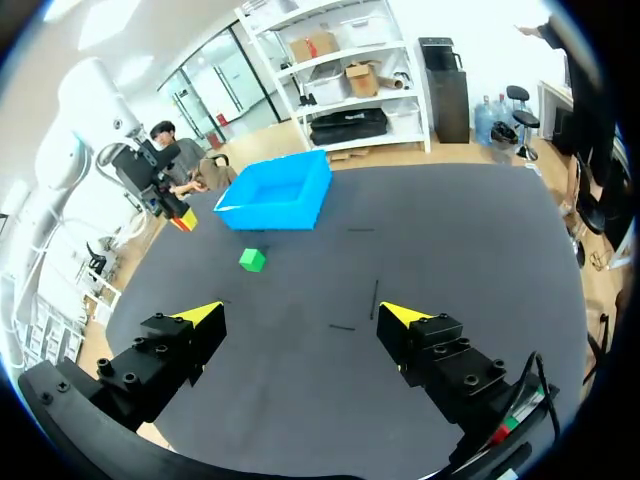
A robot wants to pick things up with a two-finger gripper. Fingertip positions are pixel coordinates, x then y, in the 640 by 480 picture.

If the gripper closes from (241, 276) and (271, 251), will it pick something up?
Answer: Yes

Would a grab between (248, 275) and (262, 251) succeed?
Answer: Yes

